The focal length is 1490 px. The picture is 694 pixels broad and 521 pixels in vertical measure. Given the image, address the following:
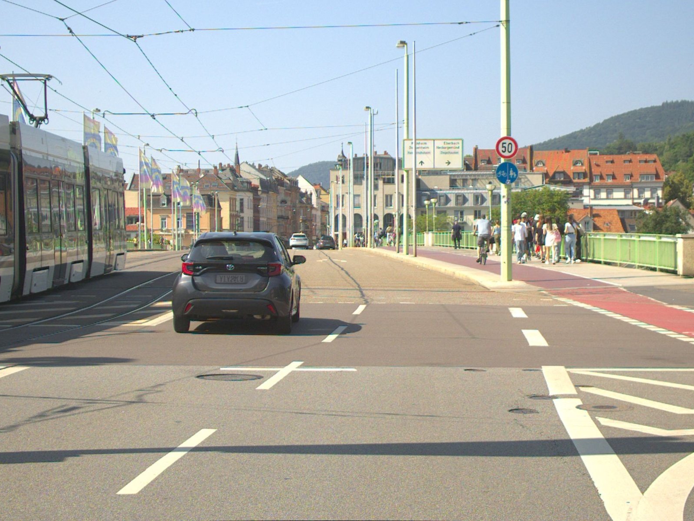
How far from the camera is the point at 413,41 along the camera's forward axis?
74.7 meters

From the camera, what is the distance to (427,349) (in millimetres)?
19234

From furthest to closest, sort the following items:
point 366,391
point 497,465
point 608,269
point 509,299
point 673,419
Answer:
point 608,269 > point 509,299 > point 366,391 > point 673,419 > point 497,465

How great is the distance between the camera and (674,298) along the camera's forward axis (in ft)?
106

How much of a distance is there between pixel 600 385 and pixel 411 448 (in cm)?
478

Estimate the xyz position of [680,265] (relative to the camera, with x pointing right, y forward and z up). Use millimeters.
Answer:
(9148, 40937, -125)

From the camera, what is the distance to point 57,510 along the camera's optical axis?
26.3 feet

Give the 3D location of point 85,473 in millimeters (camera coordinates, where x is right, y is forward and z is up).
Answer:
(-1628, 9226, -1316)

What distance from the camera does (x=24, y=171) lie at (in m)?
27.7

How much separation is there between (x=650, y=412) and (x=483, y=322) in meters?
11.5

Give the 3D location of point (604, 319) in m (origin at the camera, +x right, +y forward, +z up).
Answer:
(4.43, 25.64, -1.00)

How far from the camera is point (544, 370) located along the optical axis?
16.4m

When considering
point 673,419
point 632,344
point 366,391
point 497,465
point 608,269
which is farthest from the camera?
point 608,269

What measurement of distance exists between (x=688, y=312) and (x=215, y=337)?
1115 cm

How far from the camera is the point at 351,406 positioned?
13.1 meters

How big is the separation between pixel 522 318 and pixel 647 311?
12.5 feet

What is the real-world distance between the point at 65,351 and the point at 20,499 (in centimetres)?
985

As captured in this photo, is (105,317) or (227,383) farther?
(105,317)

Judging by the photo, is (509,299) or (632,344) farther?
(509,299)

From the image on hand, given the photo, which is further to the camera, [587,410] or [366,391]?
[366,391]

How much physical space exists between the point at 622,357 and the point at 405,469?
928cm

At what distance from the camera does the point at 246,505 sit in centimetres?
827

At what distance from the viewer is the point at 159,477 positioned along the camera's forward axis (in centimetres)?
913
